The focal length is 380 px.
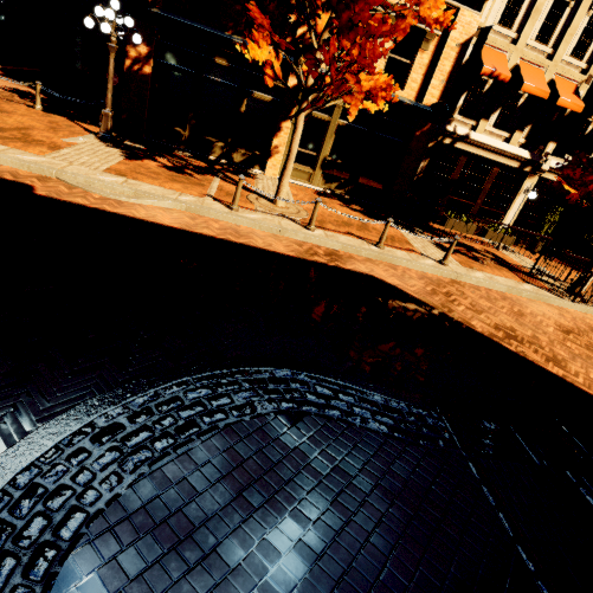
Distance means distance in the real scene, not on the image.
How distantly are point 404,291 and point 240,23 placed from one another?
1045 centimetres

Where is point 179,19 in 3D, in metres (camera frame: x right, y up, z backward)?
(-3.65, 8.64, -11.66)

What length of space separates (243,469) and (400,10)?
923 centimetres

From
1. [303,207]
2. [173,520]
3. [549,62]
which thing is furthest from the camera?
[549,62]

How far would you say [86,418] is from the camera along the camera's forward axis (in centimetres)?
331

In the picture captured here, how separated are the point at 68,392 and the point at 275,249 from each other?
539 centimetres

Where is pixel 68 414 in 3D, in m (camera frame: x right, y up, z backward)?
(-1.96, -1.01, -3.28)

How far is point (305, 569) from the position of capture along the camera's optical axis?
2.73 m

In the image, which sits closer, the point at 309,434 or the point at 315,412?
the point at 309,434

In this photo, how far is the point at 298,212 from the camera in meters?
11.0

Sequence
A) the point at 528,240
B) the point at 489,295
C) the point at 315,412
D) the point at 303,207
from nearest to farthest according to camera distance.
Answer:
the point at 315,412 < the point at 489,295 < the point at 303,207 < the point at 528,240

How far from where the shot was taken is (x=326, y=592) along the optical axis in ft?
8.60

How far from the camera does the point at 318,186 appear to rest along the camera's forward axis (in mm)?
14947

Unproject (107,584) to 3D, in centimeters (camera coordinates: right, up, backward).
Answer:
(-118, -178, -239)

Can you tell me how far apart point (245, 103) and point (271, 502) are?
13.4 meters

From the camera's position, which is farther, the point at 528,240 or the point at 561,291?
the point at 528,240

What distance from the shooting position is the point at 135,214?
25.1 ft

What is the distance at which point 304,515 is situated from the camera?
10.2 feet

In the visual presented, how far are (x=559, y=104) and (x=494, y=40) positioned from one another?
11.0ft

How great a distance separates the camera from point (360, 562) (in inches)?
112

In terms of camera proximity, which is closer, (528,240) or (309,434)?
(309,434)

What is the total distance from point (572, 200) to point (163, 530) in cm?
1290

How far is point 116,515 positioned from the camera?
2.75 m
